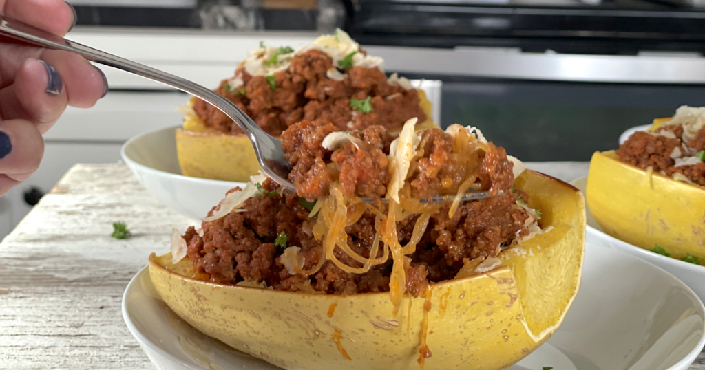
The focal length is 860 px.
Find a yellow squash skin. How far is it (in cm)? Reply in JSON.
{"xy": [233, 148], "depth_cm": 55.0}
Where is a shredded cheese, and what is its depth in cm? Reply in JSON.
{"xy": [401, 159], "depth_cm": 34.0}
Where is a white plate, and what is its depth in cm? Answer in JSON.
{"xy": [194, 190], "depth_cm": 48.6}
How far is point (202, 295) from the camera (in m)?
0.361
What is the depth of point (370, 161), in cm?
33.7
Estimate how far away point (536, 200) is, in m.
0.391
